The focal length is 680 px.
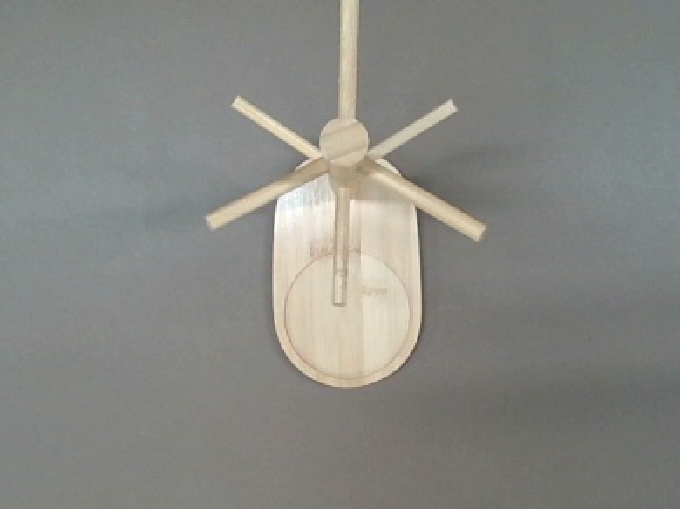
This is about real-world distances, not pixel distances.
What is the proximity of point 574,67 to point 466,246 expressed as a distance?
0.612 ft

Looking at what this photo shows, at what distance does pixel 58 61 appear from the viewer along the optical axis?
0.635m

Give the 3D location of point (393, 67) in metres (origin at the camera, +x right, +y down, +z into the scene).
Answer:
(0.048, -0.168, 0.633)

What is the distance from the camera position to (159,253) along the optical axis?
639mm

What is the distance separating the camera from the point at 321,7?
0.633 m

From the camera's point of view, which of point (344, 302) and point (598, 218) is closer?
point (344, 302)

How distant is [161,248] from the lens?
2.096 feet

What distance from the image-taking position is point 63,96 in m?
0.636

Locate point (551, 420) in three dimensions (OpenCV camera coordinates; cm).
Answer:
(20.3, 16.0, 64.0)

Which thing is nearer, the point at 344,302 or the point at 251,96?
the point at 344,302

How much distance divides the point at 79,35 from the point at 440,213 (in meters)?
0.438

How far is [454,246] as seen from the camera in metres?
0.636

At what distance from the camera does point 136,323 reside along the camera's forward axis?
0.641 metres

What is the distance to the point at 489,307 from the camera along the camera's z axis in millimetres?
637

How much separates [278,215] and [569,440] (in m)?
0.351
